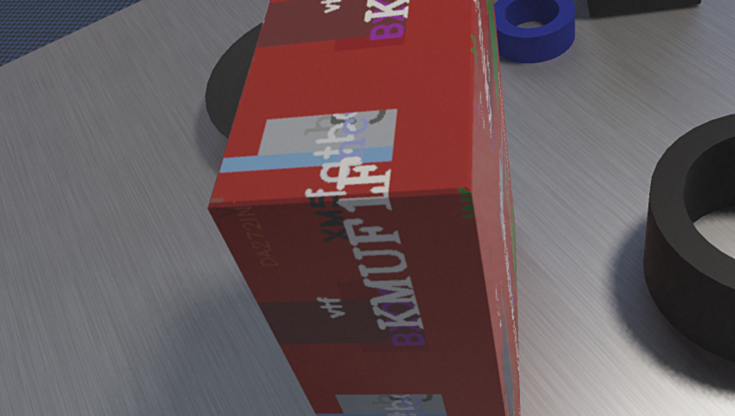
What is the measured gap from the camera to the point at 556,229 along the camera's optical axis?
0.391 meters

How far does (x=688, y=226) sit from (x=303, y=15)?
0.190 m

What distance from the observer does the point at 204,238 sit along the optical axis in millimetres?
433

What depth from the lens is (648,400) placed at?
12.79 inches

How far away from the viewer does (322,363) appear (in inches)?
8.49

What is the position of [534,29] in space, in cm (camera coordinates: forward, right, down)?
(46.4, 9.7, -10.3)

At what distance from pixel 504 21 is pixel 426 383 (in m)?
0.309

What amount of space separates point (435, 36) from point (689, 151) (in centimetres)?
19.5

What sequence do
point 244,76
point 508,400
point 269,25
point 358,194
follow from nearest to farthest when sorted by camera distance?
point 358,194 → point 269,25 → point 508,400 → point 244,76

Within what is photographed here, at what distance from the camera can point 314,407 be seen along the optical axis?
236 millimetres

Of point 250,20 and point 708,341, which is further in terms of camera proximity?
point 250,20

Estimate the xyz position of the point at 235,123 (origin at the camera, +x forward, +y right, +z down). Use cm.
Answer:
(18.6, -3.1, -2.0)

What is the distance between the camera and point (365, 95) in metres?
0.183

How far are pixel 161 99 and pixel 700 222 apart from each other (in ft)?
1.099

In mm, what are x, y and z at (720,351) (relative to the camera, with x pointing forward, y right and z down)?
(328, 144, 59)

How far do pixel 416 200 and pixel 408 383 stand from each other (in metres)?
0.076

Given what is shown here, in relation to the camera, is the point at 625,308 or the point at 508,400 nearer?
the point at 508,400

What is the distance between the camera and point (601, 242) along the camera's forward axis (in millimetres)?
381

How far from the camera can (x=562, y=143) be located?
16.83 inches

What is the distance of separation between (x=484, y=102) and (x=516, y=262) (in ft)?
0.592

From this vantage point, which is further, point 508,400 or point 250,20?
point 250,20

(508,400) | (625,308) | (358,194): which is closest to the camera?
(358,194)

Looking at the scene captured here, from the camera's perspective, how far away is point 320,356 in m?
0.213
